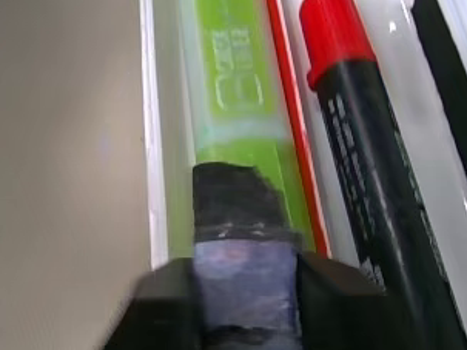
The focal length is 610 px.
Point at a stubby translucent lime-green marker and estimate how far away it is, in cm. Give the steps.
Location: (239, 117)
Endpoints: (189, 104), (280, 86)
Apparent size = √((280 − 189)² + (104 − 86)²) = 93 px
Physical size ≈ 2.5 cm
Depth = focal length × physical size ÷ apparent size = 610 × 2.5 ÷ 93 = 16.4 cm
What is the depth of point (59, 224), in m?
0.18
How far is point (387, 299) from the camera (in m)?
0.08
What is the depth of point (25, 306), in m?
0.17
